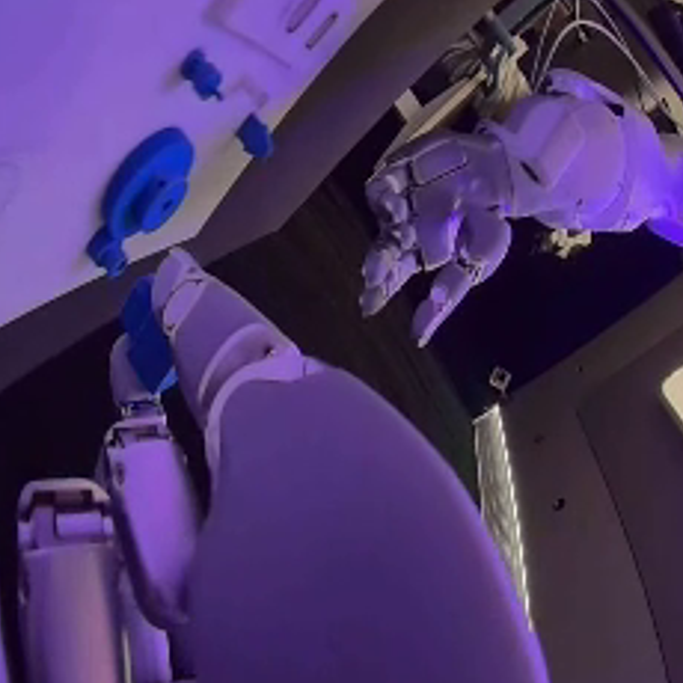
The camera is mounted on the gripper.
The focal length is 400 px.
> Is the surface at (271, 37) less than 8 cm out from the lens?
no
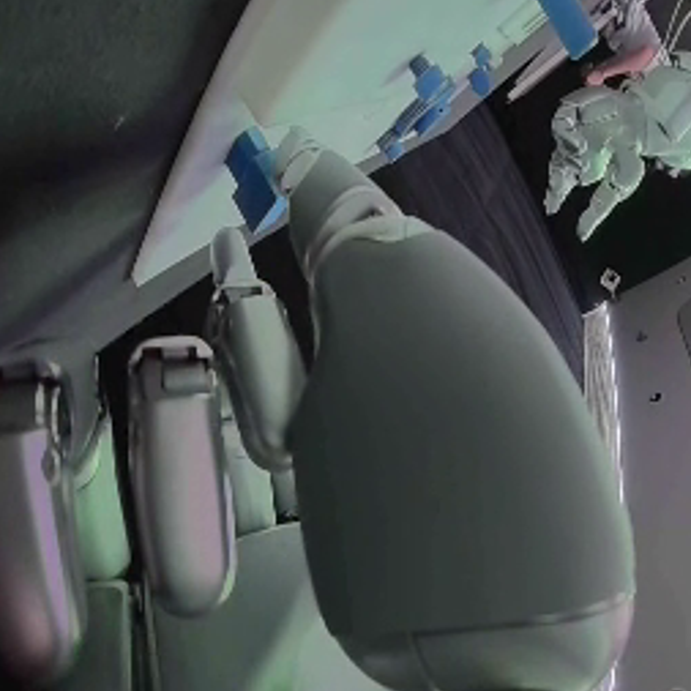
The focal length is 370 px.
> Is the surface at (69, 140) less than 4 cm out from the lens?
no
